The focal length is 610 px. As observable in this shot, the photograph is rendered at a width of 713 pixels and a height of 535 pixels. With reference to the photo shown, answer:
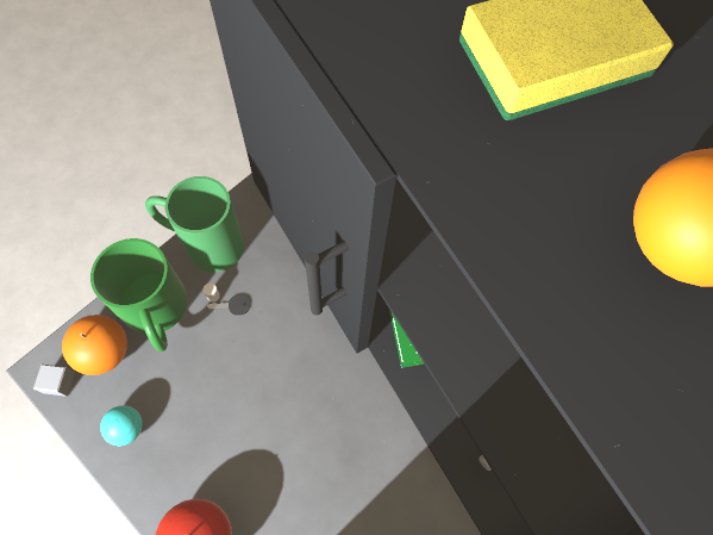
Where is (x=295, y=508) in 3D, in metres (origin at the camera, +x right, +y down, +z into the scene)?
(-0.061, 0.242, 0.623)

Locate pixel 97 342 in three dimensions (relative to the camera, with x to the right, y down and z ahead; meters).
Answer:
(-0.263, 0.076, 0.625)

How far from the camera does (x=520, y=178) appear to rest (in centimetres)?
34.7

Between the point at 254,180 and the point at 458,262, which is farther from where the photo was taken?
the point at 254,180

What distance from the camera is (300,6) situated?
391 millimetres

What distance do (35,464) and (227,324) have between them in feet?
3.236

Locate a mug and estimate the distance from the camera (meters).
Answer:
[135,281], 0.707 meters

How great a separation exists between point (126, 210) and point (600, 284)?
1528 mm

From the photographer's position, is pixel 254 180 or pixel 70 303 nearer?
pixel 254 180

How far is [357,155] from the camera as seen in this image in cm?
35.0

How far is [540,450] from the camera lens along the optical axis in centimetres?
46.8

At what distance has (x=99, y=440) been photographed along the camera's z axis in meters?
0.643

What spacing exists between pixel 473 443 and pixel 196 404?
29.6 centimetres

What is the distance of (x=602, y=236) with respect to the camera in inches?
13.16

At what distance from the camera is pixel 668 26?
394 millimetres

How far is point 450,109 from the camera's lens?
36.4 cm

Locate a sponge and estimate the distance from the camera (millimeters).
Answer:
(562, 42), 350 millimeters

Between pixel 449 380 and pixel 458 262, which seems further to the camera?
pixel 449 380

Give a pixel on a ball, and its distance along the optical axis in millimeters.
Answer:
(120, 425), 611 millimeters

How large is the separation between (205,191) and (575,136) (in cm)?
42.7
